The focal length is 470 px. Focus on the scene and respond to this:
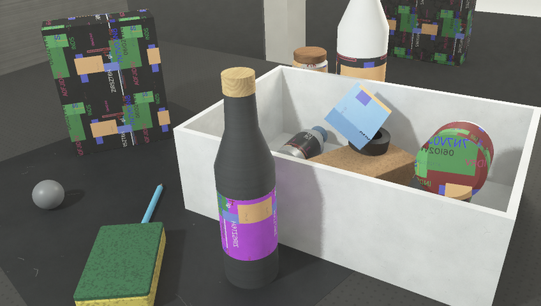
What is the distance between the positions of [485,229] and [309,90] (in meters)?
0.393

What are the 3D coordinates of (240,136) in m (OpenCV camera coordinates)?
(-0.027, -0.015, 0.424)

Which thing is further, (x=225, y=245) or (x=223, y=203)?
(x=225, y=245)

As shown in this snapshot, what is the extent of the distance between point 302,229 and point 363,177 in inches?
4.34

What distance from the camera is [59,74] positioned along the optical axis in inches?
27.54

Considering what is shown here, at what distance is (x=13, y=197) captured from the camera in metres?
0.668

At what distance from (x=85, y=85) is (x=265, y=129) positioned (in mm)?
287

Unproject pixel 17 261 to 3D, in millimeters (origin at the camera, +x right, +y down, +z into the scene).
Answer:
(-297, 128, 549)

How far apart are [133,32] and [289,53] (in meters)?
2.088

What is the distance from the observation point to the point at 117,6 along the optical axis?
1.357 meters

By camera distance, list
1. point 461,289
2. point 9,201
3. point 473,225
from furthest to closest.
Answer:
point 9,201
point 461,289
point 473,225

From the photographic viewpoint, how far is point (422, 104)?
0.658m

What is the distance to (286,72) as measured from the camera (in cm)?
75.2

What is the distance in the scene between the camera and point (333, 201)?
49.0 centimetres

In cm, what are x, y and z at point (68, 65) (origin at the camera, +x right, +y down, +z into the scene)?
(-30.1, -13.0, 69.8)

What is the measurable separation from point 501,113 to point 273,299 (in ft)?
1.247

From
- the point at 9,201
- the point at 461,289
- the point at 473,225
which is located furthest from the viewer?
the point at 9,201

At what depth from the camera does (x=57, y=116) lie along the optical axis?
35.76 inches

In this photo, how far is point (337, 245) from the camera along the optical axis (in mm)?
514

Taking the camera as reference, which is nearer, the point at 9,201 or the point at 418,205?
the point at 418,205

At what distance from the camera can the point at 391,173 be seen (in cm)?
60.5

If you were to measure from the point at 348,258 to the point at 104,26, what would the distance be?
482 millimetres

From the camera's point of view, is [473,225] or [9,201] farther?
[9,201]
